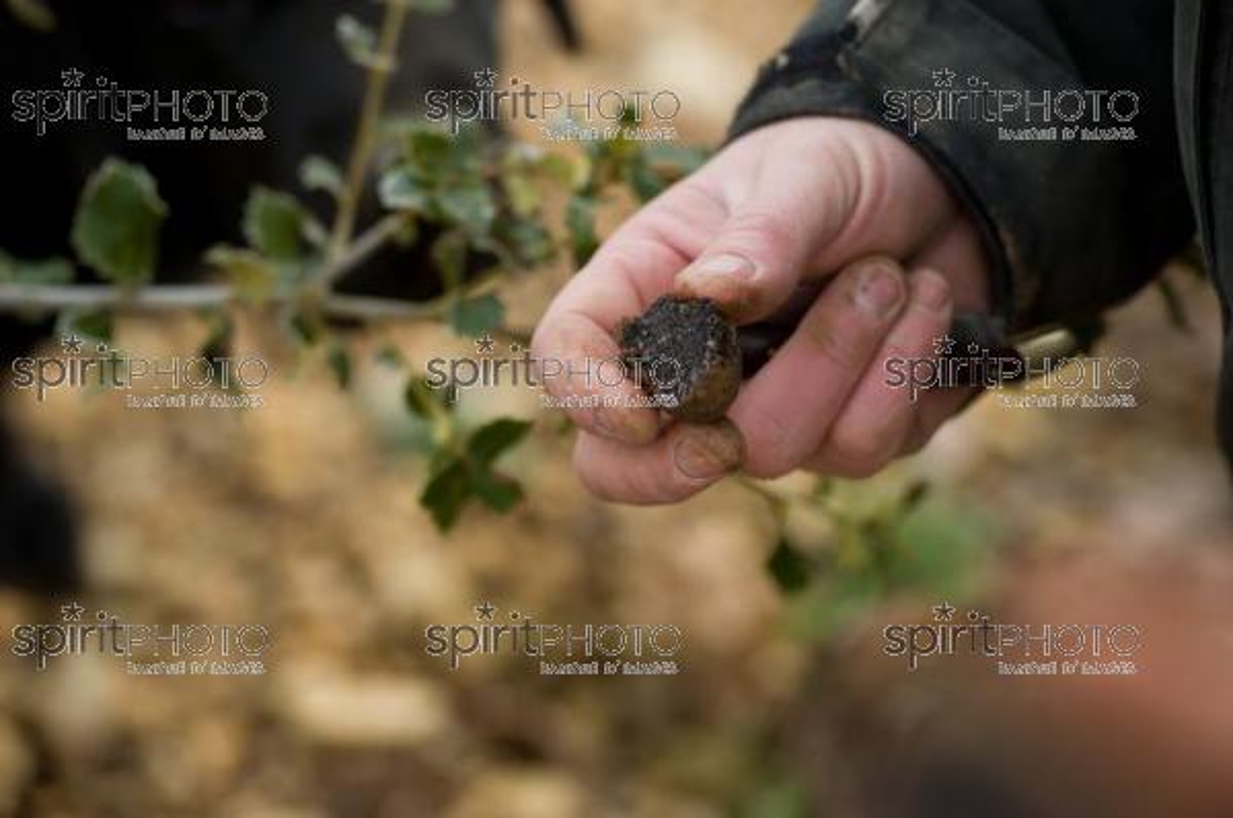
Prompt: Give me the width of the green leaf located at (120, 222), please.
Response: 0.025 metres

Prompt: Is the black truffle's width bigger than 0.02 metres?
Response: Yes

Prompt: Pick the farther one: the green leaf located at (120, 222) or the black truffle.
Response: The green leaf

Prompt: What's the overall length of the green leaf located at (120, 222)?
Response: 0.036 metres

Prompt: Please compute the straight-line distance between the black truffle located at (683, 356) and the green leaf located at (120, 222).
Response: 0.195 metres

